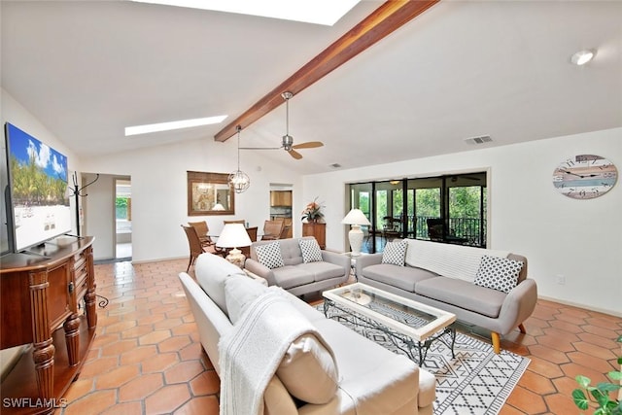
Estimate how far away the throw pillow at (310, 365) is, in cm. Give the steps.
Opposite edges: (307, 333), (307, 403)
Physical size ~ 29.2 cm
Size in pixels = 403 - 333 = 70 px
Focal length ~ 260 px
Depth = focal length * physical size / size in pixels = 260 * 29.2 / 70 = 108.5 cm
